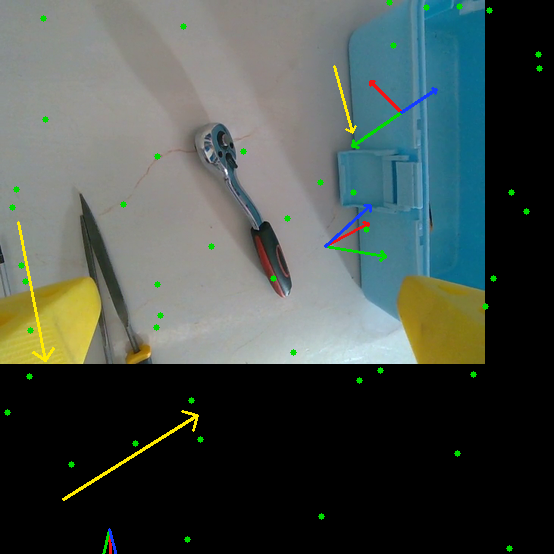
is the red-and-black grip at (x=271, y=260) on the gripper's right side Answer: yes
